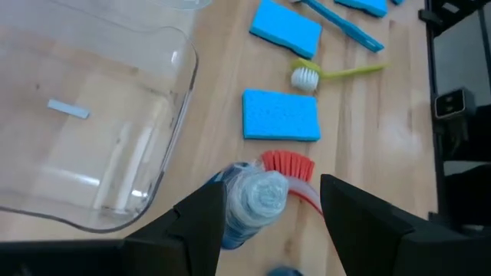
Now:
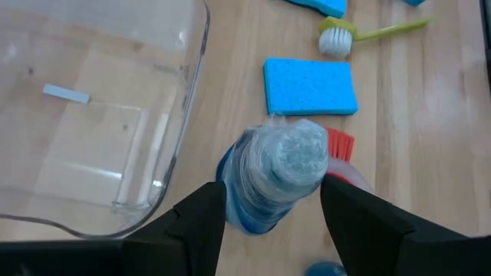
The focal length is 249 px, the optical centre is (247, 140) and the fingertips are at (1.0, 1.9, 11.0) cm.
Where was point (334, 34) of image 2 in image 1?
[304, 73]
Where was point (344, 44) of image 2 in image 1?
[311, 81]
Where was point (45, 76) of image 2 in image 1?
[50, 92]
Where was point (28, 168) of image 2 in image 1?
[26, 172]
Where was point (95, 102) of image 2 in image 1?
[93, 117]
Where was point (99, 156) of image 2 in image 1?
[91, 165]
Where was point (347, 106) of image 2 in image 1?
[311, 135]
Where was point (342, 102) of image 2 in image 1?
[307, 131]
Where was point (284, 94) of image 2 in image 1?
[258, 121]
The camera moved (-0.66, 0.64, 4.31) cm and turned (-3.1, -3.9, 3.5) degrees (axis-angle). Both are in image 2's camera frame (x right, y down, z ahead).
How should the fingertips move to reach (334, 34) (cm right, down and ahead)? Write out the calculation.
Same point in image 1: (304, 73)
Lens distortion: small
With the camera's turn undone = (304, 73) rotated by (3.1, 3.9, -3.5) degrees = (318, 53)
Disparity in y = 53 − 34 = 19 px
Pixels from centre = 53 − 140 = -87 px
Depth = (focal length × move down − pixels from centre × move ahead) / disparity = (249 × 0.64 − (-87) × 4.31) / 19 = (159.36 − (-374.97)) / 19 = 534.33 / 19 = 28.1 cm
Right of the camera ≈ 9.9 cm
Down from the camera ≈ -12.1 cm
From the fingertips = (right, down, depth) − fingertips = (9.9, -12.1, 28.1) − (1.0, 1.9, 11.0) = (8.9, -14.0, 17.1) cm
Between the fingers? no
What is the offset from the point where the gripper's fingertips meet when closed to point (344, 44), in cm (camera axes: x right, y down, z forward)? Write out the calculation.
Same point in image 1: (311, 81)
Lens distortion: small
With the camera's turn undone = (311, 81) rotated by (3.1, 3.9, -3.5) degrees = (326, 61)
Disparity in x = 326 − 344 = -18 px
Pixels from centre = 326 − 247 = 79 px
Depth = (focal length × move right − pixels from centre × move ahead) / disparity = (249 × (-0.66) − 79 × 4.31) / (-18) = (-164.34 − 340.49) / (-18) = -504.83 / (-18) = 28.0 cm
Right of the camera ≈ 10.9 cm
Down from the camera ≈ -11.0 cm
From the fingertips = (right, down, depth) − fingertips = (10.9, -11.0, 28.0) − (1.0, 1.9, 11.0) = (9.9, -12.9, 17.0) cm
Between the fingers? no
